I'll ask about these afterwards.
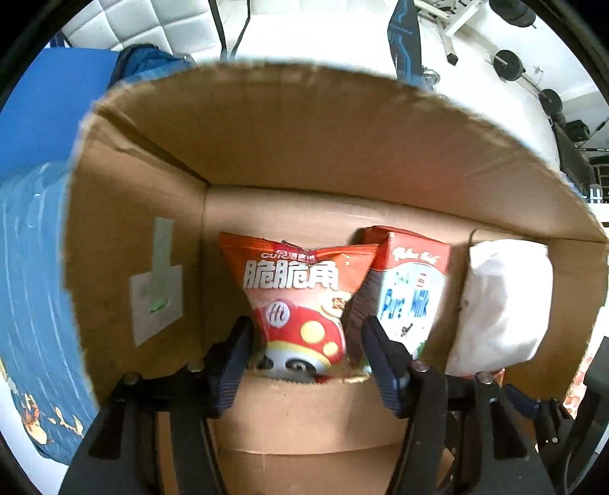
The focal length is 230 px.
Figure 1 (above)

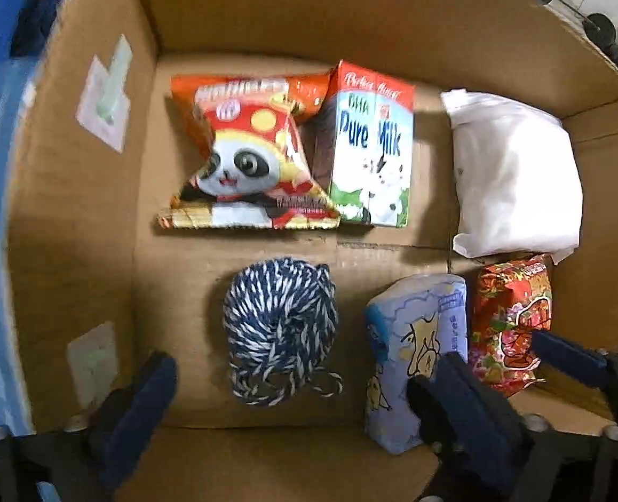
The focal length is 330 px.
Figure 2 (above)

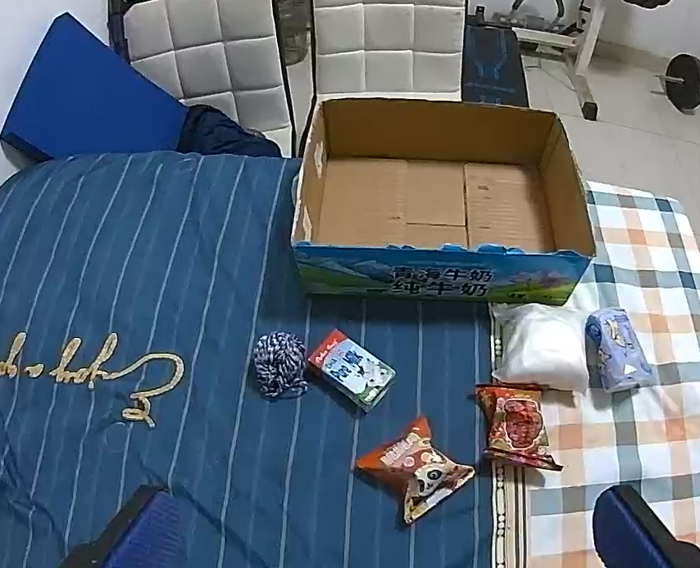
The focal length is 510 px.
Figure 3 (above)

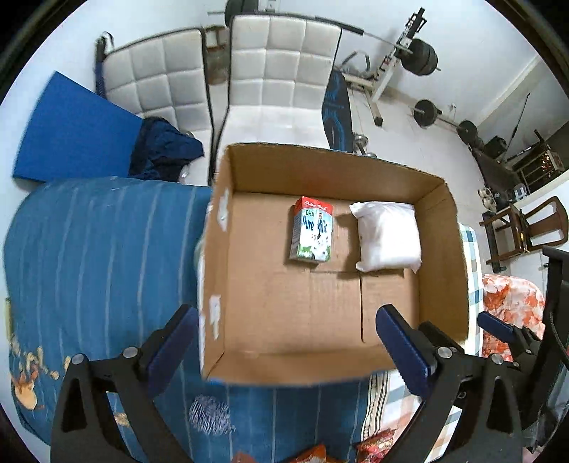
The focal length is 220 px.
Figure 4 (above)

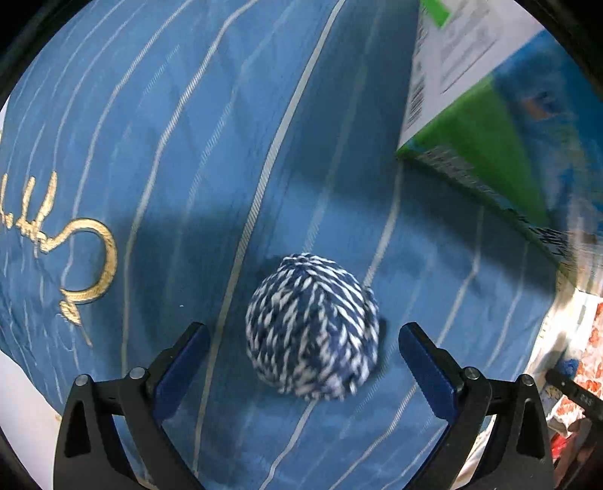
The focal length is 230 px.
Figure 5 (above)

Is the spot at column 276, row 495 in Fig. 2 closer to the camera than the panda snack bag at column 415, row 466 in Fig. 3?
Yep
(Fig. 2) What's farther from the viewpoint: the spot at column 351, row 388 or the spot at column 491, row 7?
spot at column 351, row 388
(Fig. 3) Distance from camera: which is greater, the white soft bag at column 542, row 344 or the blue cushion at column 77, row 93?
blue cushion
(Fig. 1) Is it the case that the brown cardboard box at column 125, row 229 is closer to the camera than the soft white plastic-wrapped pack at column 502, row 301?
Yep
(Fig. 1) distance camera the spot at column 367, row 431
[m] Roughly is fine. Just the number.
0.17
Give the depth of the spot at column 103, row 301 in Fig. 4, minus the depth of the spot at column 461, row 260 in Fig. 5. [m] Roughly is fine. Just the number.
0.12
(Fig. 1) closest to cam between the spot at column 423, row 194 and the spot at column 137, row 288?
spot at column 137, row 288
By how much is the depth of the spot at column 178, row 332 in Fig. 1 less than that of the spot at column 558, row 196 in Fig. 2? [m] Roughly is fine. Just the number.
0.06
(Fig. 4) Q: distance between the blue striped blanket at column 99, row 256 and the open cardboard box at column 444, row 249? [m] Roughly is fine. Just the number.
0.53
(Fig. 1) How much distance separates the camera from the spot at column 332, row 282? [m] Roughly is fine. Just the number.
0.11
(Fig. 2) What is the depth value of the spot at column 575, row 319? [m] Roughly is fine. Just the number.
0.20
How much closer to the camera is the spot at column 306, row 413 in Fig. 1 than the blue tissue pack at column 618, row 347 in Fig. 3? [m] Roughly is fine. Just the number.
0.34
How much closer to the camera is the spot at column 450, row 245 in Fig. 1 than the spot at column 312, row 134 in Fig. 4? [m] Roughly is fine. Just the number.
0.62
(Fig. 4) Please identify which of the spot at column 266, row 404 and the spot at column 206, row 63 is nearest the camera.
spot at column 266, row 404
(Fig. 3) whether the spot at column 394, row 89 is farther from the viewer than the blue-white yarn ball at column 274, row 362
Yep
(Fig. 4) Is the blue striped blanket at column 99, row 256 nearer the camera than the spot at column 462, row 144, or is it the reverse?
blue striped blanket at column 99, row 256
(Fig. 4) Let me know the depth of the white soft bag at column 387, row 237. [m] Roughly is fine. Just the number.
0.27
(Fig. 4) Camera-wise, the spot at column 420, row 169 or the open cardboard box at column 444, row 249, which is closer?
open cardboard box at column 444, row 249
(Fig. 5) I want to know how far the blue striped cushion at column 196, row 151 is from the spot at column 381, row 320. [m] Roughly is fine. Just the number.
0.13
